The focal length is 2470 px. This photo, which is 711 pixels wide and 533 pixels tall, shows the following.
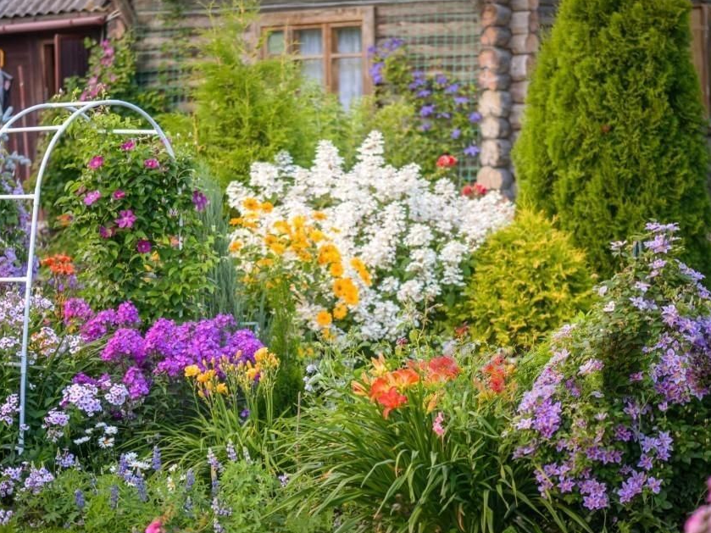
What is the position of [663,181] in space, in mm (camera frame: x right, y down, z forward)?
(2217, -611, 17810)

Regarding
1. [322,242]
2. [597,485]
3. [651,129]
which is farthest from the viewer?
[651,129]

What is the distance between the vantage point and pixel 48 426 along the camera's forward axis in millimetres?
11751

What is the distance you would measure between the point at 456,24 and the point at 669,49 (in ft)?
18.9

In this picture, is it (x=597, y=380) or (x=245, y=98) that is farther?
(x=245, y=98)

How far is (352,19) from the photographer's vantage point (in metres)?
24.8

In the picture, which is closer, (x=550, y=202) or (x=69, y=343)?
(x=69, y=343)

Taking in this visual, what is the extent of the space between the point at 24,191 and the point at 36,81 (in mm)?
5640

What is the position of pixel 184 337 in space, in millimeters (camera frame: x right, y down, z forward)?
(-861, 358, 12393)

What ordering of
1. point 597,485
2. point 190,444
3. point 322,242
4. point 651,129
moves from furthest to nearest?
1. point 651,129
2. point 322,242
3. point 190,444
4. point 597,485

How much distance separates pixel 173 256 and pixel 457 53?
35.3 ft

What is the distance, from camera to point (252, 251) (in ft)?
48.2

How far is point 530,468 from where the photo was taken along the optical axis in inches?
397

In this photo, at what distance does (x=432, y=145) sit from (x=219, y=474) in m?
12.1

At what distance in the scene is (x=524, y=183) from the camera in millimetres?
18531

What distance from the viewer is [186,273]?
13.1m

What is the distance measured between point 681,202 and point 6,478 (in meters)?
7.80

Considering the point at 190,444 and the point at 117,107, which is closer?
the point at 190,444

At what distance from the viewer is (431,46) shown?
78.6 feet

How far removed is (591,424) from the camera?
9543mm

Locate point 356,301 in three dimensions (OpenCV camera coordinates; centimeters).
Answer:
(0, 20, 1411)

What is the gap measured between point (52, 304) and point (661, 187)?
615 cm

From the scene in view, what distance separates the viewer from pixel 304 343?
13518mm
